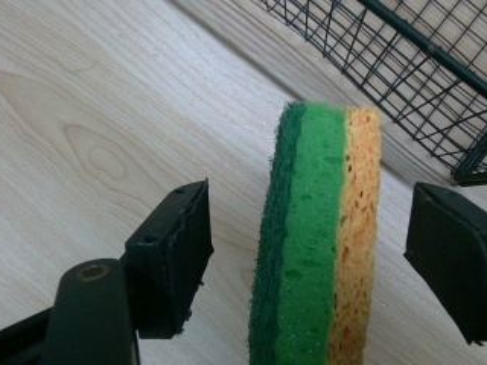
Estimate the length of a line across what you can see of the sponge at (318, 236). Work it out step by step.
True size ~ 2.6 cm
Opposite edges: (261, 231), (373, 241)
Apparent size = sqrt((373 - 261)**2 + (241 - 231)**2) = 112 px
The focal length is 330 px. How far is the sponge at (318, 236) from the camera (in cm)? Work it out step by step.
Depth = focal length * true size / apparent size = 330 * 2.6 / 112 = 7.7 cm
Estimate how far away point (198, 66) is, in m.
0.182
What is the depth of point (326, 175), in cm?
7.8
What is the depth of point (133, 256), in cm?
6.7
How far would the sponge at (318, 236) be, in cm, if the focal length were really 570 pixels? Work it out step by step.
Depth = focal length * true size / apparent size = 570 * 2.6 / 112 = 13.2 cm
